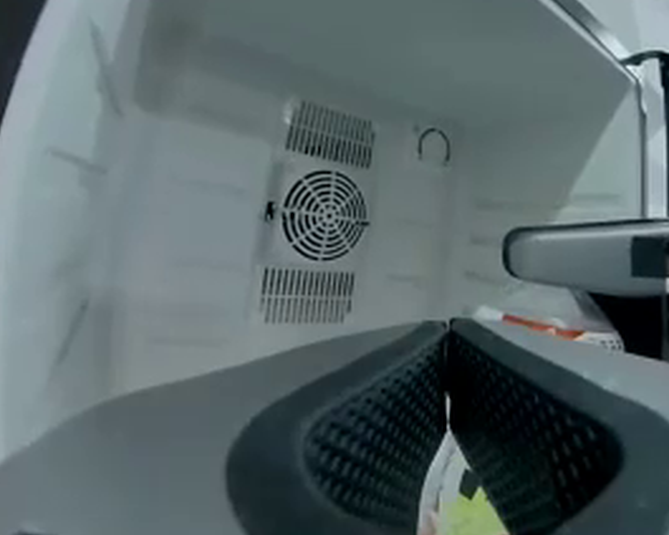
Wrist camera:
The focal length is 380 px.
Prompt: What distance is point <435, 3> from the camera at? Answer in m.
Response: 0.192 m

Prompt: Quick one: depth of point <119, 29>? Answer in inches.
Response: 5.6 in

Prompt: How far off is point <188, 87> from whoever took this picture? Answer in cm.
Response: 29.0 cm

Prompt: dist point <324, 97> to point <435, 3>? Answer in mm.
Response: 164 mm

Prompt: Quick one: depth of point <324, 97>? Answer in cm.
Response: 33.9 cm

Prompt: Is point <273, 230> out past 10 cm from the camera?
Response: Yes

